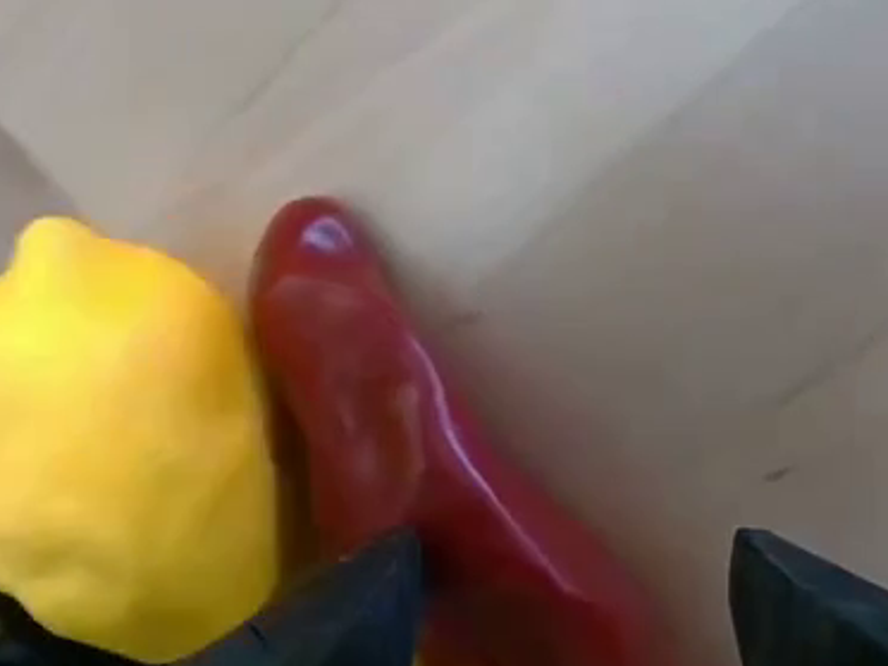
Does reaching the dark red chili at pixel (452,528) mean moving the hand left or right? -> left
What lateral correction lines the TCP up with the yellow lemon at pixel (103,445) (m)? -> left by 0.063
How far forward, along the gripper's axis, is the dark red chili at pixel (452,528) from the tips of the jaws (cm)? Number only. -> 1.1
